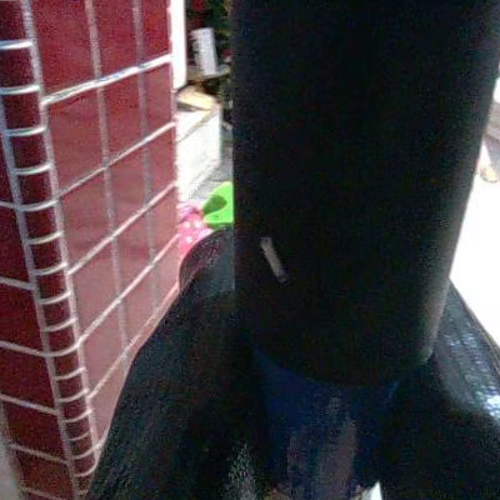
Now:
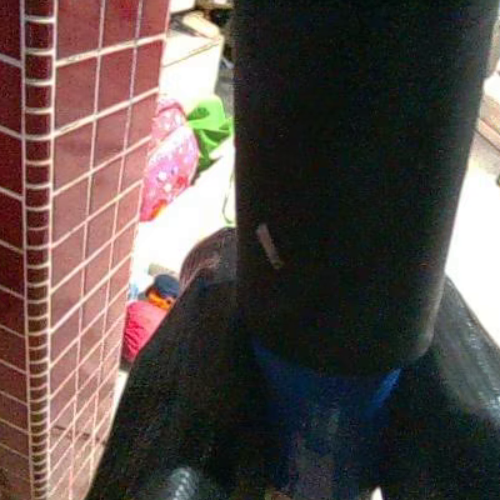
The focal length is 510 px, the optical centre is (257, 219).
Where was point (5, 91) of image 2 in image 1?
[23, 317]
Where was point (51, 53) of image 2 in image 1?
[65, 269]
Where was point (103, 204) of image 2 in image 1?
hidden
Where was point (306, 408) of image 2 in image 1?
on the gripper
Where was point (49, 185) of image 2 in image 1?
[86, 393]
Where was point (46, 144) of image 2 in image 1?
[76, 357]
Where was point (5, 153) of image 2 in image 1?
[33, 374]
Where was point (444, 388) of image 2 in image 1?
on the gripper
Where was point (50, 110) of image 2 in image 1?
[74, 323]
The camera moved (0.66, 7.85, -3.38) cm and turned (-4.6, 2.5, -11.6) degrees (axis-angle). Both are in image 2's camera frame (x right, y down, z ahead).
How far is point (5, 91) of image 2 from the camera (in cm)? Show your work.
Match in image 1: (23, 317)
Lens distortion: small
With the camera's turn undone = (23, 317) rotated by (4.6, -2.5, 11.6) degrees = (-13, 225)
Disparity in y = 225 - 91 = 134 px
Pixels from centre = 225 - 219 = 6 px
Depth = (focal length * move down - pixels from centre * move ahead) / disparity = (510 * 7.85 - 6 * (-3.38)) / 134 = (4003.5 - (-20.28)) / 134 = 4023.78 / 134 = 30.0 cm
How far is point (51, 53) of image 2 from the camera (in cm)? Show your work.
Match in image 1: (65, 269)
Lens distortion: small
With the camera's turn undone = (65, 269) rotated by (4.6, -2.5, 11.6) degrees = (37, 186)
Disparity in y = 186 - 53 = 133 px
Pixels from centre = 186 - 219 = -33 px
Depth = (focal length * move down - pixels from centre * move ahead) / disparity = (510 * 7.85 - (-33) * (-3.38)) / 133 = (4003.5 - 111.54) / 133 = 3891.96 / 133 = 29.3 cm
